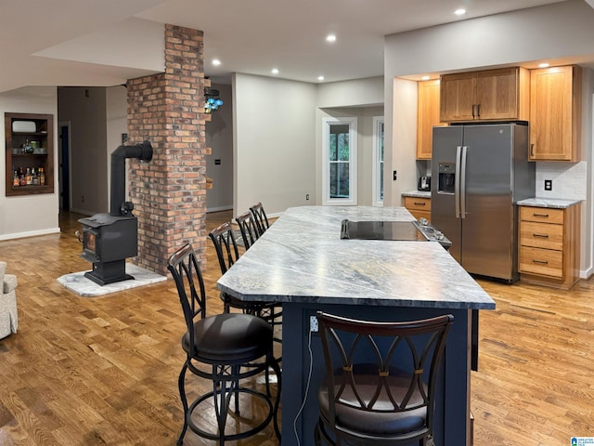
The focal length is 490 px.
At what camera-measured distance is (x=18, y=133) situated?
320 inches

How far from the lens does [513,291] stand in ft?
16.6

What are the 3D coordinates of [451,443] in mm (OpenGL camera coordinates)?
(628, -895, -1994)

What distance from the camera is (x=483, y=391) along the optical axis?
296cm

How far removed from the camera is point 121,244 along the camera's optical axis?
205 inches

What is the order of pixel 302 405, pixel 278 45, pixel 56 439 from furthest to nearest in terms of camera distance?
pixel 278 45 > pixel 56 439 > pixel 302 405

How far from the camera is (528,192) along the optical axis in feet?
18.0

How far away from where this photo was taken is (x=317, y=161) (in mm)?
10633

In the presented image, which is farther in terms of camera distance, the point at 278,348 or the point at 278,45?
the point at 278,45

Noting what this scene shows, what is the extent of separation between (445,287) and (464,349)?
256 mm

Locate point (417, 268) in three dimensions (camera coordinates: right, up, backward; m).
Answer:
(0.58, -0.22, -2.35)

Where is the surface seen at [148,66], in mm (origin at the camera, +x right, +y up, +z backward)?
(-1599, 1678, -5270)

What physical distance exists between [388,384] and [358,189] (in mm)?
9122

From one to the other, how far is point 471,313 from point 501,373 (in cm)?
127

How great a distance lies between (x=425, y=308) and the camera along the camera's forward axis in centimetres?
199

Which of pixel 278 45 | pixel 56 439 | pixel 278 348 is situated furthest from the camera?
pixel 278 45

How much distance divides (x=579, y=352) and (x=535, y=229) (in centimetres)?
190

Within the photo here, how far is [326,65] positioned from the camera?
8.23 metres

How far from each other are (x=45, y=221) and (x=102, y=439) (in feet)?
22.8

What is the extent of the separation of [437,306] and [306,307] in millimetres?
532

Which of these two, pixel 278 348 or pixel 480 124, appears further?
pixel 480 124

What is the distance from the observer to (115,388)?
303cm

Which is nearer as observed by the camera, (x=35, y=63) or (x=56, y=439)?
(x=56, y=439)
